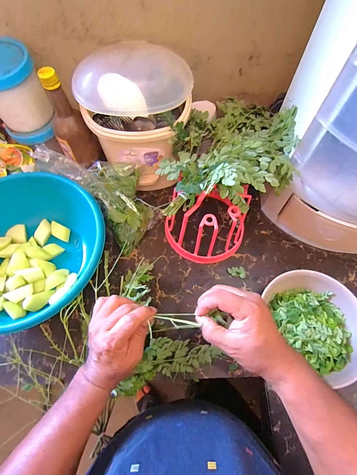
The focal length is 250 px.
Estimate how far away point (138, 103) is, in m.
0.450
